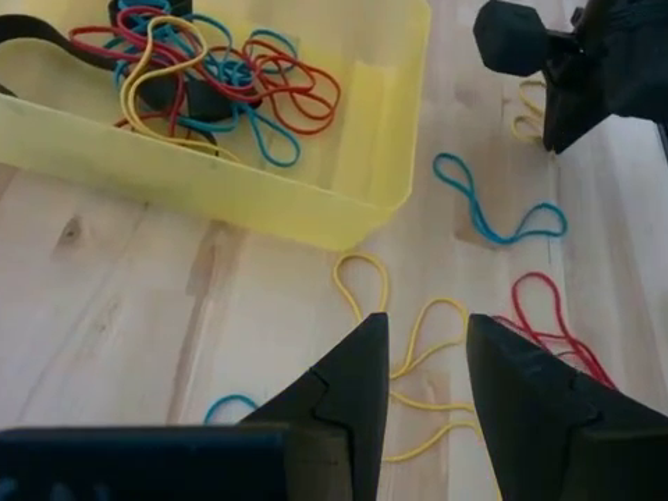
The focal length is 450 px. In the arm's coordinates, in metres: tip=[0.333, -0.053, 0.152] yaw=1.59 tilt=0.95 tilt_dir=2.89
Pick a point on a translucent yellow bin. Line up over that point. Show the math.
Translucent yellow bin: pixel (322, 202)
Where the gripper would land: (309, 435)
Offset right in the image ≈ -0.016 m (measured parallel to the ground, though from here the point appears right of the landing spot)
Offset up in the image ≈ 0.094 m
Image right, in the arm's axes = (cos(yaw), sin(yaw)) = (cos(1.59), sin(1.59)) = (-0.019, 1.000)
Image up, in the arm's axes = (-sin(yaw), cos(yaw)) = (-1.000, -0.019)
Move = offset right × image right + offset up × image up = -0.016 × (-0.019, 1.000) + 0.094 × (-1.000, -0.019) = (-0.094, -0.018) m
Target = tip + move = (0.333, -0.053) + (-0.094, -0.018) = (0.239, -0.071) m
Length of the move = √((-0.094)² + (-0.018)²) = 0.096 m
Lined up already (within 0.02 m)? 0.096 ≥ 0.02, so no
